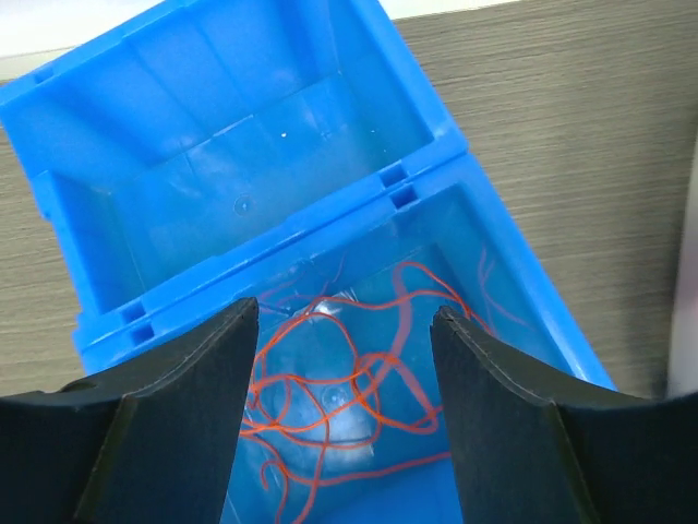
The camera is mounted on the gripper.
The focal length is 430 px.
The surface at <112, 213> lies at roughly 31.9 cm from the camera.
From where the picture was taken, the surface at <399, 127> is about 24.0 cm away.
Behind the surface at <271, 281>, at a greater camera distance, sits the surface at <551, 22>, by 12.1 cm.
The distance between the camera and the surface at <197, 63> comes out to 25.8 cm.
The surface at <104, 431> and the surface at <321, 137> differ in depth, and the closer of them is the surface at <104, 431>.
